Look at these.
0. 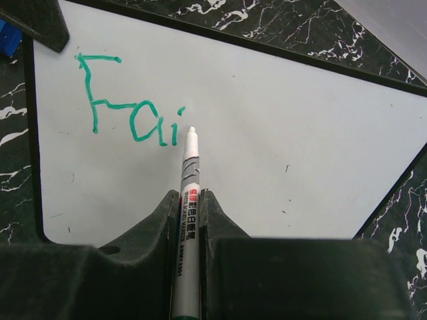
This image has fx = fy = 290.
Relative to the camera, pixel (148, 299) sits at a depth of 6.3 cm.
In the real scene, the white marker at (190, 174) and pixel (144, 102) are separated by 6.9 cm, point to point.
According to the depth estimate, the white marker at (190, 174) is 15.4 cm from the camera.
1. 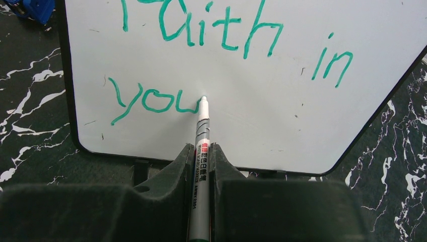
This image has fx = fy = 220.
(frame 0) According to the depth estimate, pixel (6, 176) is 28.2 cm from the camera.
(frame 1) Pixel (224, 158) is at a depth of 11.7 cm.
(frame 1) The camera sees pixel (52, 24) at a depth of 26.8 cm.
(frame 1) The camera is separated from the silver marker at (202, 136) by 14.9 cm.
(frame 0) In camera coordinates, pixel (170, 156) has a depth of 21.7 cm.
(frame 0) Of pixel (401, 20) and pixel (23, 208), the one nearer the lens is pixel (23, 208).
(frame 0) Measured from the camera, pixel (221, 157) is 22.2 cm away.
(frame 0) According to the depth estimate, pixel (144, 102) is 19.3 cm from the camera.
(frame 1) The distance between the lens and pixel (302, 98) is 20.6 cm.
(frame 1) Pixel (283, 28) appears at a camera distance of 16.6 cm.
